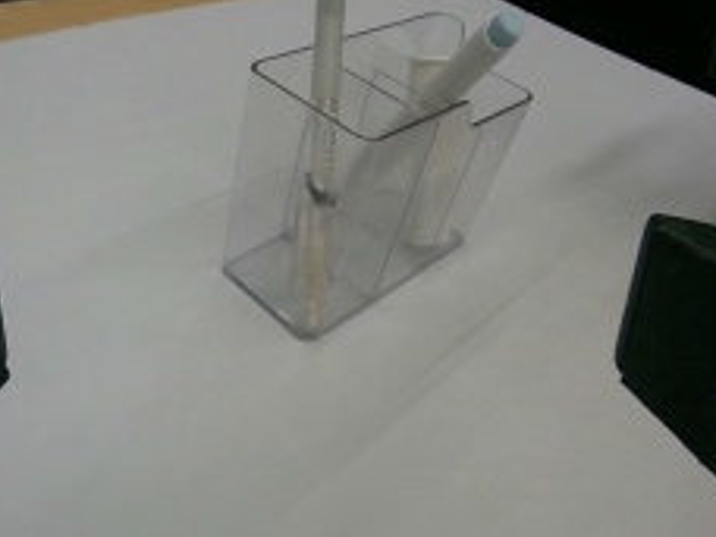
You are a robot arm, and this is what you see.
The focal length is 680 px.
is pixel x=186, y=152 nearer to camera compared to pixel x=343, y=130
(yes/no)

No

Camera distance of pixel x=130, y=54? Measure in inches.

17.7 in

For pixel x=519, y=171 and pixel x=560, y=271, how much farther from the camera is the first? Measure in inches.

2.9 in

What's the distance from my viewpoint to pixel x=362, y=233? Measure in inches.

10.5 in

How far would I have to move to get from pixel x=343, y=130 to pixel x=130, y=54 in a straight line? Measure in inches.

11.1 in

